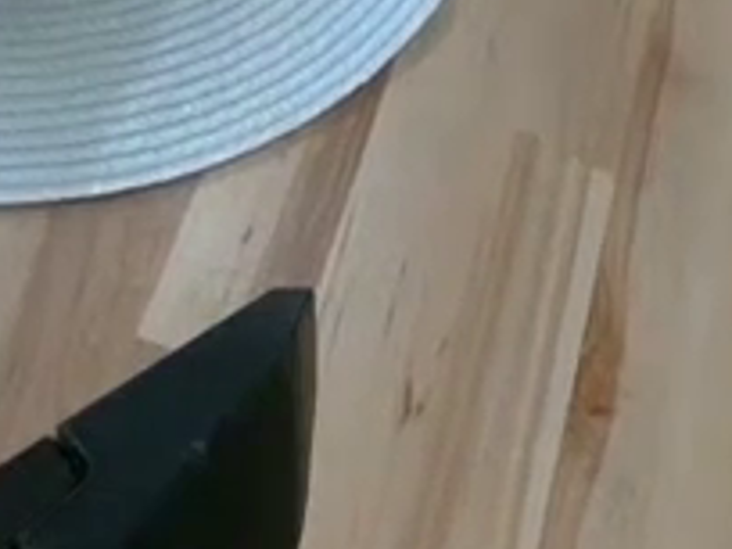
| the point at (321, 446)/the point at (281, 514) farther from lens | point at (321, 446) |
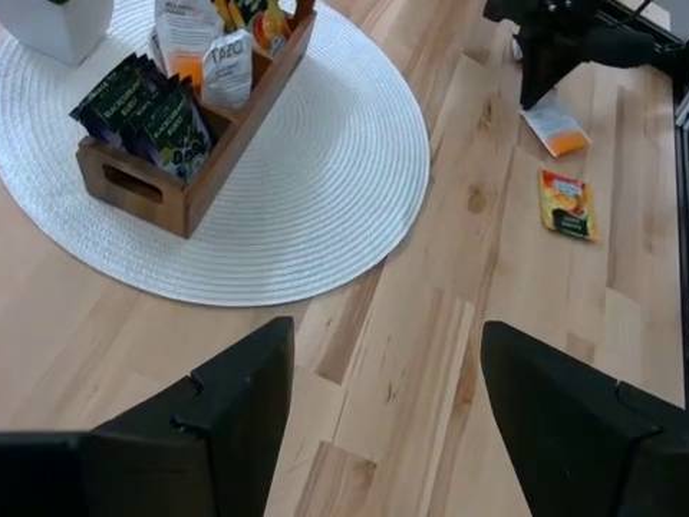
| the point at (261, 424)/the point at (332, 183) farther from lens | point at (332, 183) |
